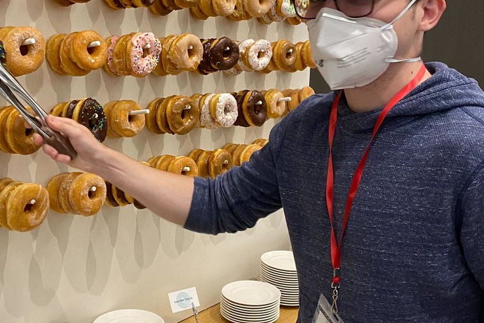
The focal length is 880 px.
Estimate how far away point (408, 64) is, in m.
1.241
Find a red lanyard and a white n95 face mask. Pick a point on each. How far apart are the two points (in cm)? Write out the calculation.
Red lanyard: pixel (356, 174), depth ≈ 123.8 cm
White n95 face mask: pixel (354, 47), depth ≈ 120.5 cm
Difference in the image plane ≈ 17.8 cm
Depth difference = 123.8 - 120.5 = 3.3 cm
Total distance = √(difference in the image plane² + depth difference²) = √(17.8² + 3.3²) = 18.1 cm
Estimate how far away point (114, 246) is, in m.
1.824
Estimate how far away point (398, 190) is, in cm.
119.1
